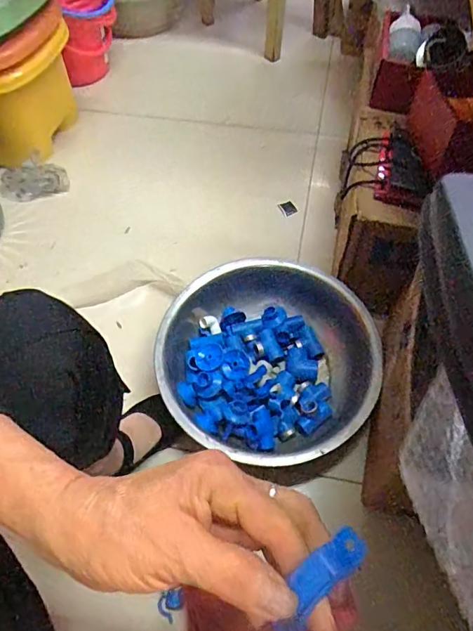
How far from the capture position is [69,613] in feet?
1.974

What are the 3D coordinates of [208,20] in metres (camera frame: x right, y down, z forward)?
(-0.087, -0.906, 1.427)

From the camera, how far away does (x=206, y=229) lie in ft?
3.705

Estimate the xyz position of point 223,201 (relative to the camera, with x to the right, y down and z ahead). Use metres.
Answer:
(-0.033, -0.287, 1.170)

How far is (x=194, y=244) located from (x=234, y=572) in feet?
3.130

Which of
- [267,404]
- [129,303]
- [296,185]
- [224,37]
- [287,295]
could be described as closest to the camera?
[267,404]

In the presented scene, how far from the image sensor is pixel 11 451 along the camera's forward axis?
0.795ft

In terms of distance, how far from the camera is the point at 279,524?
207 millimetres

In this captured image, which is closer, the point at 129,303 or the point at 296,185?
the point at 129,303

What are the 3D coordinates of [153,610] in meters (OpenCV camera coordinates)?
(-0.111, 0.394, 0.622)

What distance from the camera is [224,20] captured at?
4.744ft

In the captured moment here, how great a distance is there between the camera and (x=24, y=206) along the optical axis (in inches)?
43.61

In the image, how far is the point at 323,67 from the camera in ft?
4.314

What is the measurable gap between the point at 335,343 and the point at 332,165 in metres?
0.541

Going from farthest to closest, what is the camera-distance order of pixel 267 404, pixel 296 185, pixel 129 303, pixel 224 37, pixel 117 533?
pixel 224 37
pixel 296 185
pixel 129 303
pixel 267 404
pixel 117 533

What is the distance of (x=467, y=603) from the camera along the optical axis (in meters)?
0.189

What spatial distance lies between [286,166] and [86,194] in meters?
0.501

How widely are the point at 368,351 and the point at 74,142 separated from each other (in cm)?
91.1

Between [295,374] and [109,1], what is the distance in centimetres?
103.0

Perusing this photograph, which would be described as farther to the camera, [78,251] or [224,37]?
[224,37]

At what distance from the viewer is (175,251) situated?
107.3cm

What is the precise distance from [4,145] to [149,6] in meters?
0.587

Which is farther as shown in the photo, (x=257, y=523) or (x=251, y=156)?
(x=251, y=156)
